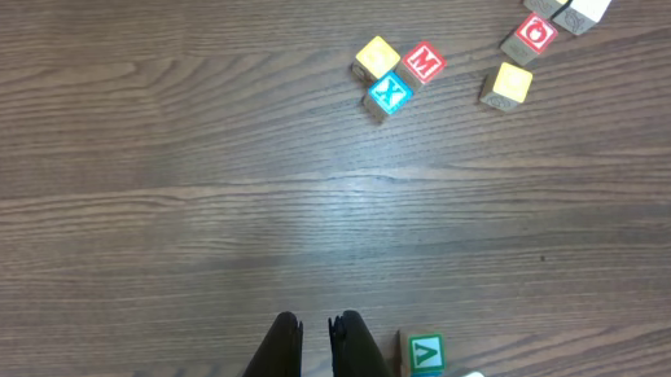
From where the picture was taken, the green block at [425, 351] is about 0.355 metres away.
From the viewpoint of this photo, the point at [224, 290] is 0.375 metres away.
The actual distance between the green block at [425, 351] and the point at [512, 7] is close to 0.340 metres.
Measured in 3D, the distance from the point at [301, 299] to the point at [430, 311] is 0.118 metres.
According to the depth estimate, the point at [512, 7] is 0.427 metres from the camera.
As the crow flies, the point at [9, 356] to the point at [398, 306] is 0.348 metres.
